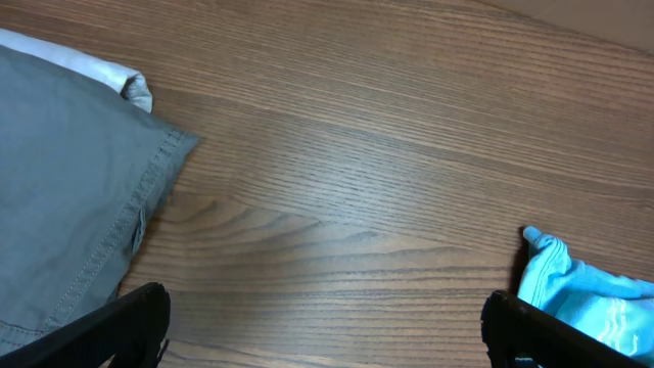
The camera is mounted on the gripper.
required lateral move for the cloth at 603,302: Right.
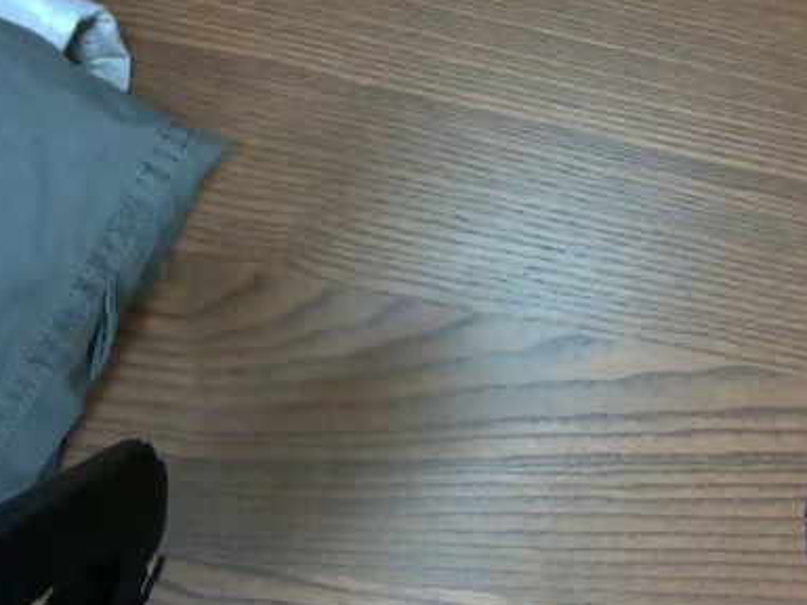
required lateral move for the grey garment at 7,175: Left.
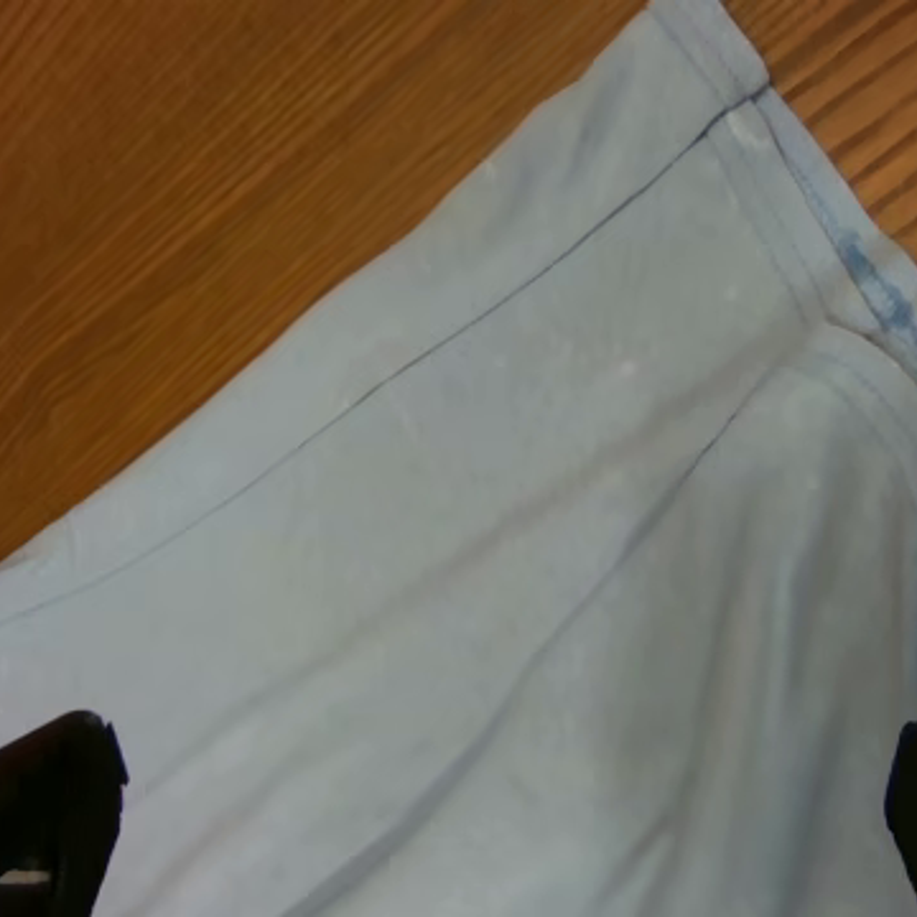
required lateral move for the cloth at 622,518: Right.
